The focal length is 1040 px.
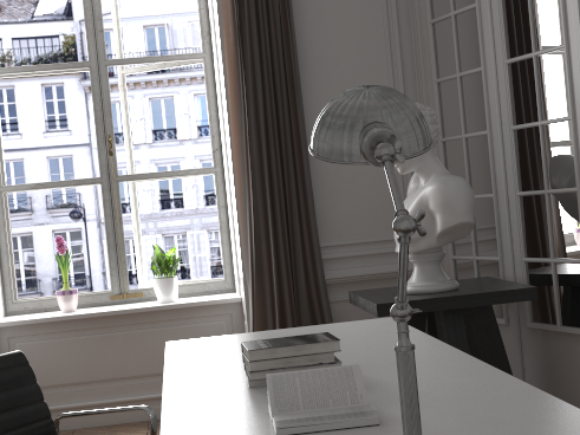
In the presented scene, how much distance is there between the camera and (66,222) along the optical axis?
370 inches

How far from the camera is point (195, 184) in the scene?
31.3ft

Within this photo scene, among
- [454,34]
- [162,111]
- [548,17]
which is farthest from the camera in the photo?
[162,111]

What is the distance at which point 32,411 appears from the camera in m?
2.71

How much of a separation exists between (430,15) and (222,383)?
3458 millimetres

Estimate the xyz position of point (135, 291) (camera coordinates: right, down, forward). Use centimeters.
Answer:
(-98, 47, 663)

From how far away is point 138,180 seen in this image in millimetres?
6634

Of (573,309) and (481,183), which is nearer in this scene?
(573,309)

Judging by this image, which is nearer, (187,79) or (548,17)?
(548,17)

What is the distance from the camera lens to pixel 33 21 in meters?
9.34

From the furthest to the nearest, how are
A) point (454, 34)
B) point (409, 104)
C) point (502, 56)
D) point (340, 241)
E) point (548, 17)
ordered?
point (340, 241) → point (454, 34) → point (502, 56) → point (548, 17) → point (409, 104)

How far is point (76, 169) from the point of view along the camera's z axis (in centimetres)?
941

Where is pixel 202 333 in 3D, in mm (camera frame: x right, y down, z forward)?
(-533, 710, 6376)

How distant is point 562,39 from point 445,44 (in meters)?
1.04

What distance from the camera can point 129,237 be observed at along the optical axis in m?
9.50

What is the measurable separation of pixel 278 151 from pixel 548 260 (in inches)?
66.2

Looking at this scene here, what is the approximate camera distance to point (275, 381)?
8.01ft

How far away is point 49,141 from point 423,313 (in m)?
5.28

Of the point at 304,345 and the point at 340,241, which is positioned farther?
the point at 340,241

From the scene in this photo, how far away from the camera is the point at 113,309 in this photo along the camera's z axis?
20.8 ft

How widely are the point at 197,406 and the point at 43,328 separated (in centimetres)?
381

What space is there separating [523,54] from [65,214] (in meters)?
5.39

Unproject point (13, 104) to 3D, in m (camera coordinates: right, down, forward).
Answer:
(-2.45, -1.00, 9.29)
